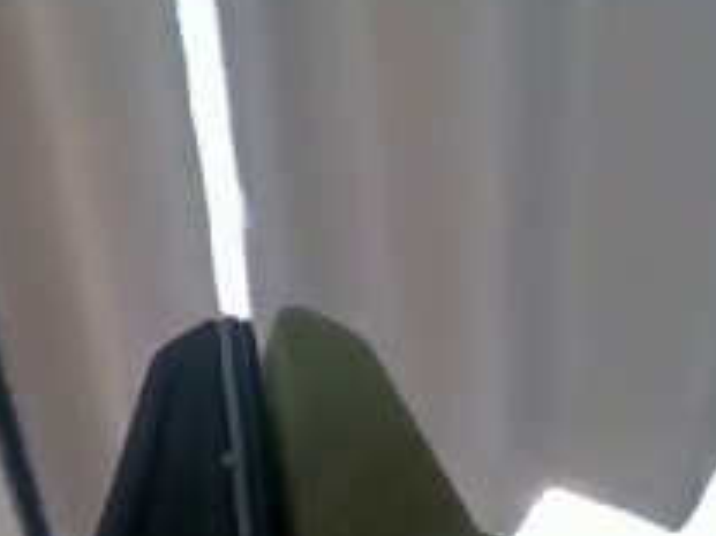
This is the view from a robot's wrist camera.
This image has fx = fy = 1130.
Need depth of the spot at pixel (39, 229) from the camera. Use a full sentence. Looking through the camera, the spot at pixel (39, 229) is about 87.8 centimetres away.
Depth estimate for the spot at pixel (551, 43), please. Use a full sentence. Seen from the camera, the spot at pixel (551, 43) lies at a depth of 87.3 centimetres.
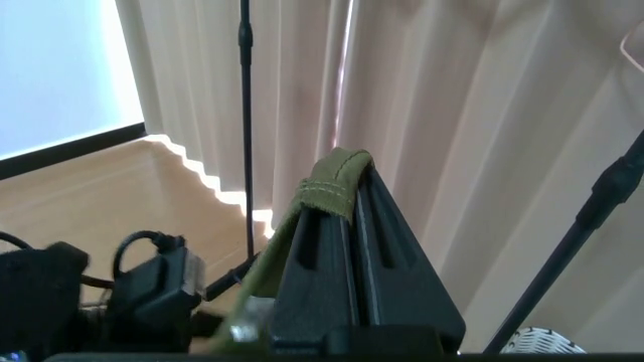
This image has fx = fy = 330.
Need depth of the spot at pixel (157, 141) from the camera. Use a full sentence. Looking through the camera, the spot at pixel (157, 141) is about 163.4 centimetres away.
Depth estimate for the spot at pixel (96, 144), please. Use a full sentence. Seen from the camera, the spot at pixel (96, 144) lies at a depth of 169.8 centimetres.
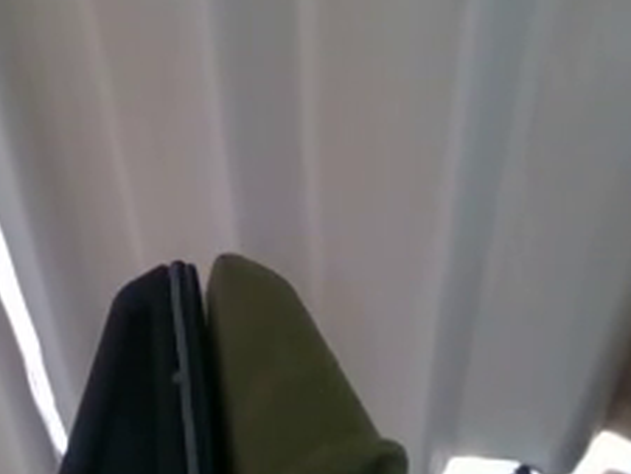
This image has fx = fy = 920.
Need depth of the spot at pixel (436, 251) from the camera. Use a full sentence. Looking through the camera, the spot at pixel (436, 251) is about 87.1 centimetres away.
Depth estimate for the spot at pixel (503, 46), please. Use a full sentence. Seen from the camera, the spot at pixel (503, 46) lies at a depth of 76.7 centimetres.
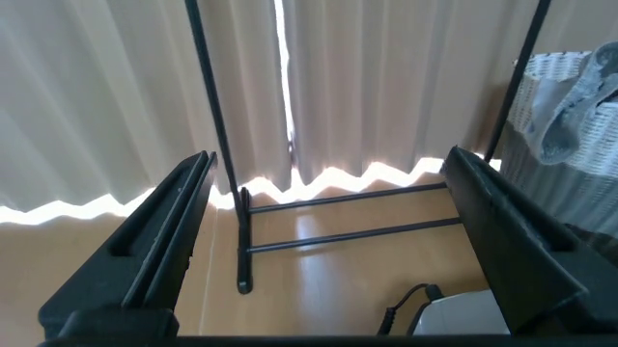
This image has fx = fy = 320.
Need depth of the spot at pixel (98, 92) from the camera. Use a full sentence. Looking through the camera, the spot at pixel (98, 92) is about 86.7 centimetres away.
Depth estimate for the spot at pixel (69, 211), please. Use a full sentence. Seen from the camera, the spot at pixel (69, 211) lies at a depth of 108.6 centimetres.
